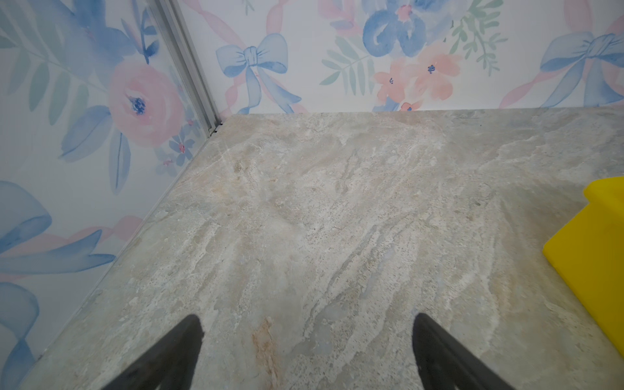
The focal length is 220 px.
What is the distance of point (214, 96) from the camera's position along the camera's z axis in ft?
1.60

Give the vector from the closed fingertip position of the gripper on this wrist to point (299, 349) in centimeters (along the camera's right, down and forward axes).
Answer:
(-0.5, 6.4, 8.5)

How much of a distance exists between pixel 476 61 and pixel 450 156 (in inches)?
7.70

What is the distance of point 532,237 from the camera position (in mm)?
224

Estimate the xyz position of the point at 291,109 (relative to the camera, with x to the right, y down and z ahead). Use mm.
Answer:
(-35, -184, 480)

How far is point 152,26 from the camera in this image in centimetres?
36.8

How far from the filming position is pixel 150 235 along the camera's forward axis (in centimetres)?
27.7

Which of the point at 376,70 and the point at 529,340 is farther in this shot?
the point at 376,70

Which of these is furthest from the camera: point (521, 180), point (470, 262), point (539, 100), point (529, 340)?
point (539, 100)

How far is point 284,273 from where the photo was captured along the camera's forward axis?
225 millimetres

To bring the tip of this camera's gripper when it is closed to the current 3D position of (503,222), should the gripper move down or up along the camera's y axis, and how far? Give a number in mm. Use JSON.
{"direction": "up", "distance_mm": 27}

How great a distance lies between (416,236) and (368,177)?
10.2 centimetres

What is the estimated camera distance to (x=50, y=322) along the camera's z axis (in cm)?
24.6

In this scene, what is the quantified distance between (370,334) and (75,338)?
27.0 cm

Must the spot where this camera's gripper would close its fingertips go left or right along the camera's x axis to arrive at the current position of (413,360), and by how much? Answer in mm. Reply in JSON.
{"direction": "right", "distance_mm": 82}

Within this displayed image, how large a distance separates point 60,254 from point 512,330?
1.513 feet

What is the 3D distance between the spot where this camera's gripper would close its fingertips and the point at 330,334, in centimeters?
10.8

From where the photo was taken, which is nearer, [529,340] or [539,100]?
[529,340]

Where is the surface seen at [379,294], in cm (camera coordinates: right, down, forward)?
(6.6, 8.2, 20.2)

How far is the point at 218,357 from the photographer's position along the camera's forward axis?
0.595ft

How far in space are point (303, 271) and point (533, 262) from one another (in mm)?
220

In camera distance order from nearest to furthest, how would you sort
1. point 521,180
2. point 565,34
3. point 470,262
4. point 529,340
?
point 529,340 → point 470,262 → point 521,180 → point 565,34

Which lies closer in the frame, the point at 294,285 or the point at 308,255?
the point at 294,285

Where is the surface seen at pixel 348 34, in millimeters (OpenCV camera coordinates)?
(72, -268, 381)

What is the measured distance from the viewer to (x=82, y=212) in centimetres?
27.6

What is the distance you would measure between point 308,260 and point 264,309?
0.202ft

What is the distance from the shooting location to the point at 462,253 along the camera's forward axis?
0.722ft
